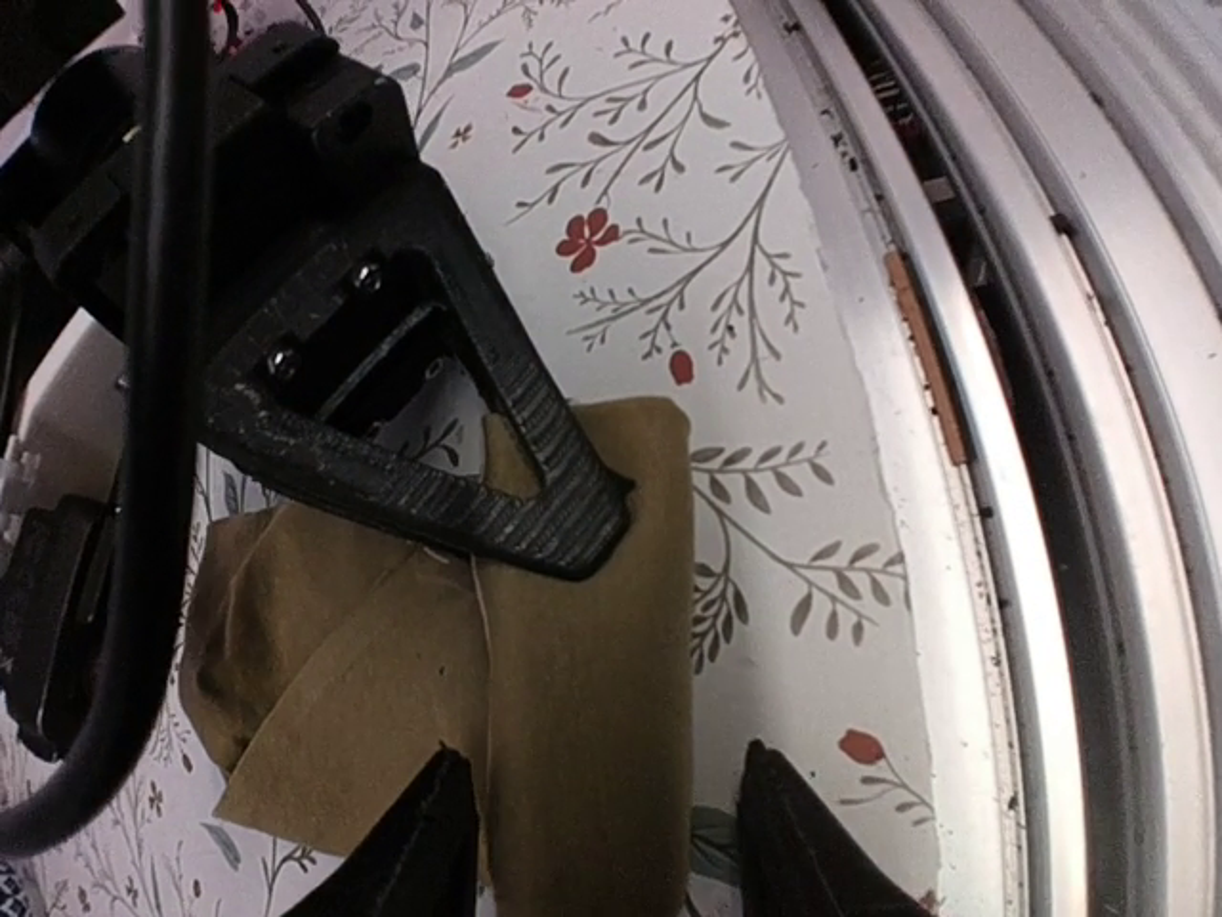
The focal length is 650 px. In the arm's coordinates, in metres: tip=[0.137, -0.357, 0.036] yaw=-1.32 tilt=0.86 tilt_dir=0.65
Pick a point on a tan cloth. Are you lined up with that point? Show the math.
Tan cloth: pixel (350, 648)
Where the gripper would land if it went straight down: (618, 774)
Offset right in the image ≈ -0.076 m
Offset up in the image ≈ 0.019 m
Image right, in the arm's axes = (cos(yaw), sin(yaw)) = (cos(-1.32), sin(-1.32)) = (0.248, -0.969)
Image up, in the arm's axes = (-sin(yaw), cos(yaw)) = (0.969, 0.248)
Move = offset right · image right + offset up · image up = -0.076 · (0.248, -0.969) + 0.019 · (0.969, 0.248) = (0.000, 0.078) m
New position = tip + move = (0.137, -0.357) + (0.000, 0.078) = (0.137, -0.279) m
Length of the move = √(0.000² + 0.078²) = 0.078 m
Lined up (within 0.02 m)? 0.078 ≥ 0.02, so no
